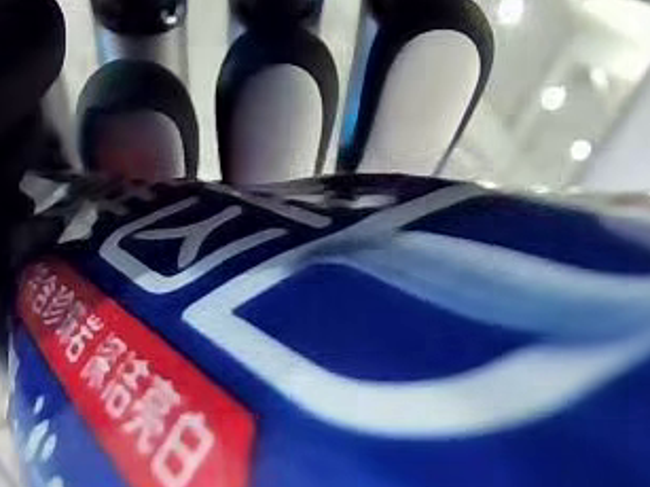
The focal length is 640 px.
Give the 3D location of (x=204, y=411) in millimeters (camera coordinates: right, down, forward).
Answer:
(-10, 14, 52)

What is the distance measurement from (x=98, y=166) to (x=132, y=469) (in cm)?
6.0

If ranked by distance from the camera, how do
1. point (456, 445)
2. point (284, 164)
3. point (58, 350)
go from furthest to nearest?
1. point (284, 164)
2. point (58, 350)
3. point (456, 445)

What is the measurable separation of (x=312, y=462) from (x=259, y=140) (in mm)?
72

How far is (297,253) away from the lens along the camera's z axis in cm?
6.1

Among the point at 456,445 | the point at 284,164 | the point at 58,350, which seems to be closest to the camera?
the point at 456,445

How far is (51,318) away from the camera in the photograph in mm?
68

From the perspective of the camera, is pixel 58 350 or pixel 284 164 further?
pixel 284 164

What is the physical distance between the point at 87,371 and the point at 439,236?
36 millimetres

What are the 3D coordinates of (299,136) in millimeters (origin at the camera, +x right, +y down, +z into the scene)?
(-4, -18, 109)

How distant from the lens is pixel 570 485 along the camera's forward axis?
0.126ft

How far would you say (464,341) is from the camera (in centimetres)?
4.9

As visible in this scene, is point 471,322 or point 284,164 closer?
point 471,322

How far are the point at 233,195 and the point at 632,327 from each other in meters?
0.043

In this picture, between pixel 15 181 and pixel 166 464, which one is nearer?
pixel 166 464

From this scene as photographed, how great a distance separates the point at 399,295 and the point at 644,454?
2.1 cm

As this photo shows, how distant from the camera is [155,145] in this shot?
0.104 m

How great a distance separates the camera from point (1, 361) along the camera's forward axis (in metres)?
0.087

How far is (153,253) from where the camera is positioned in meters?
0.068

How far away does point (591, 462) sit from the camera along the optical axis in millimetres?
39

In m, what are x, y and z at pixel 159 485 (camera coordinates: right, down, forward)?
(-0.014, 0.020, 0.051)

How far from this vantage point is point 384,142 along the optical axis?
11.1 cm
